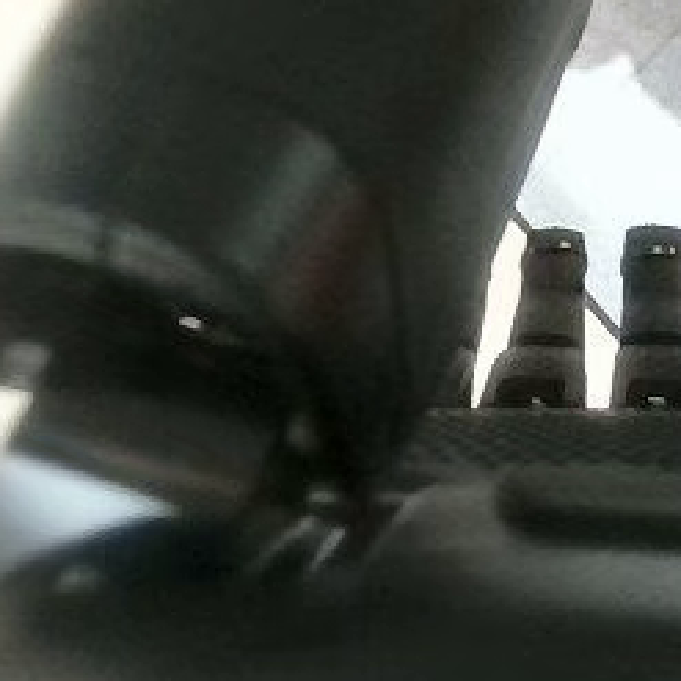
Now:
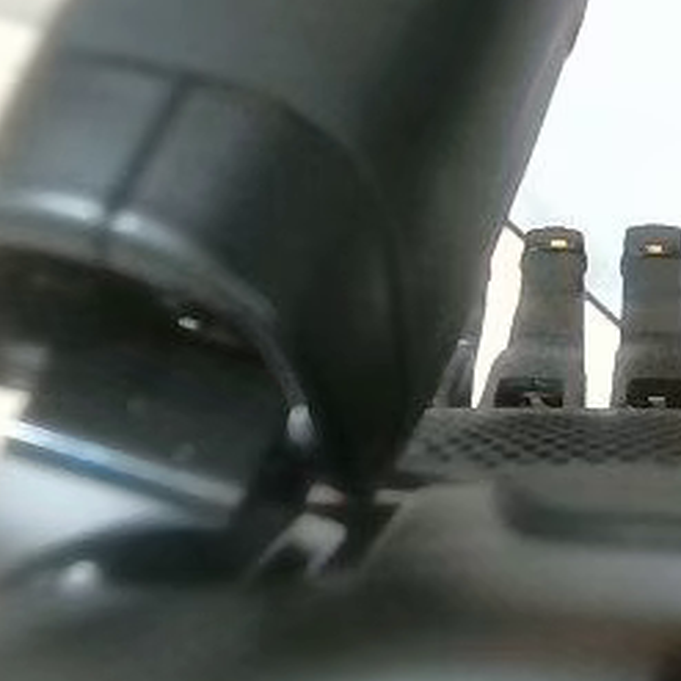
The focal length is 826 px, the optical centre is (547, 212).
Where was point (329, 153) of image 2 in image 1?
on the gripper
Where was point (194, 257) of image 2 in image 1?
on the gripper
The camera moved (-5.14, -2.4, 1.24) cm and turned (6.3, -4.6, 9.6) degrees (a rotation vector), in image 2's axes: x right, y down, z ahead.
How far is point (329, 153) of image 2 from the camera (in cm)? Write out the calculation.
In image 1: it moves with the camera, so can't triangulate
Depth by eye ≈ 5.3 cm
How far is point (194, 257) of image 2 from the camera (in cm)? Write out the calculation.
In image 1: it moves with the camera, so can't triangulate
Depth by eye ≈ 4.9 cm
